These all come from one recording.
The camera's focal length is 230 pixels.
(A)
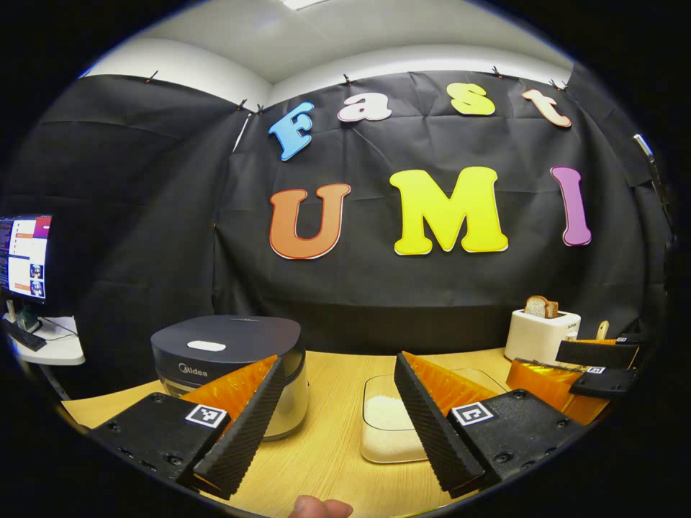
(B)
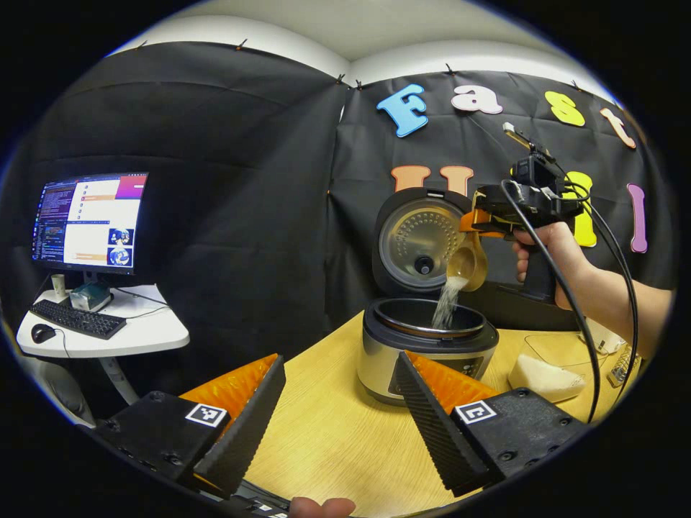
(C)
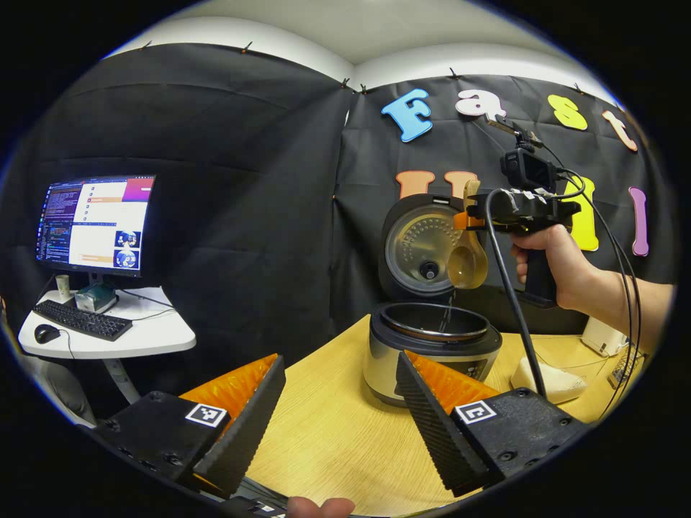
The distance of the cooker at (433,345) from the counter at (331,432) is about 19.8 cm.
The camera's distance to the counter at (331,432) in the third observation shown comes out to 22.7 cm.
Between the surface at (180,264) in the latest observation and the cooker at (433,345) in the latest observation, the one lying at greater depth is the surface at (180,264) in the latest observation.
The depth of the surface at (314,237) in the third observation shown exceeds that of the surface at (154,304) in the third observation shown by 48.1 cm.
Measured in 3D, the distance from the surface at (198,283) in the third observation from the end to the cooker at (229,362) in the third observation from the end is 76.9 cm.
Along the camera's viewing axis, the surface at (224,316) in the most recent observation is 72.3 cm out.
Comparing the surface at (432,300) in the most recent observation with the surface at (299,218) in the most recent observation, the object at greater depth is the surface at (299,218) in the most recent observation.
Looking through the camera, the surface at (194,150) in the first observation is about 76.3 cm away.
